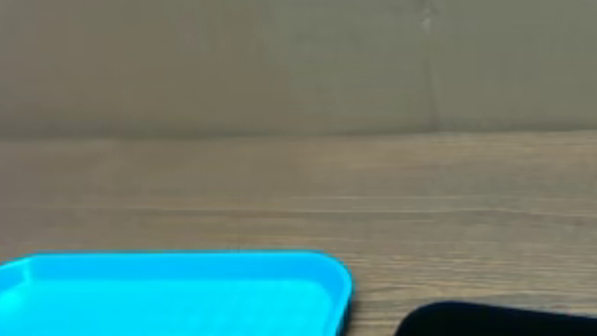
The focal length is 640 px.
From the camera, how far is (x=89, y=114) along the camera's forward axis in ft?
2.703

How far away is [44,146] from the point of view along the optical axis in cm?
83.9

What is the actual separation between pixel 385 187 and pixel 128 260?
0.706 ft

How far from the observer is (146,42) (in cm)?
73.5

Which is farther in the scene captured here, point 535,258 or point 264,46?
point 264,46

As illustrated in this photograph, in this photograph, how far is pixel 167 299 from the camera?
470 mm

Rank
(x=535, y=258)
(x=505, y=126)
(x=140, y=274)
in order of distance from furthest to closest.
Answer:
(x=505, y=126), (x=140, y=274), (x=535, y=258)

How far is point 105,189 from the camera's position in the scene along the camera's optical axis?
0.680m

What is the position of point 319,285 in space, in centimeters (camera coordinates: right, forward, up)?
(1.6, 43.7, -8.0)

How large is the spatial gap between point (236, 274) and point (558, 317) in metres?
0.239

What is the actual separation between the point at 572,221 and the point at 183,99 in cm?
46.3

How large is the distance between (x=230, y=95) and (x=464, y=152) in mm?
274

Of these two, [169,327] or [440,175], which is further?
[440,175]

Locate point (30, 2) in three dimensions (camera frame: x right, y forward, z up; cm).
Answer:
(-29.5, 77.2, 18.6)

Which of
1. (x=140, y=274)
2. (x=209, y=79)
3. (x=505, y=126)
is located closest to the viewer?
(x=140, y=274)

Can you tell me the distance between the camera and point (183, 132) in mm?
780

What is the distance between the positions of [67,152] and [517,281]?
58.3 cm

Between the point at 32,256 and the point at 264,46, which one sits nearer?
the point at 32,256

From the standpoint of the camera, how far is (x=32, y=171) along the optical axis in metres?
0.767

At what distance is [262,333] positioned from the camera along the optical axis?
16.16 inches

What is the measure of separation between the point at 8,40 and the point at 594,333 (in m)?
0.742

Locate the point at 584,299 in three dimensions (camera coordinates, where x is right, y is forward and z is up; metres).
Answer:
(0.177, 0.373, -0.082)

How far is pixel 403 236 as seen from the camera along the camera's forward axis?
1.586ft
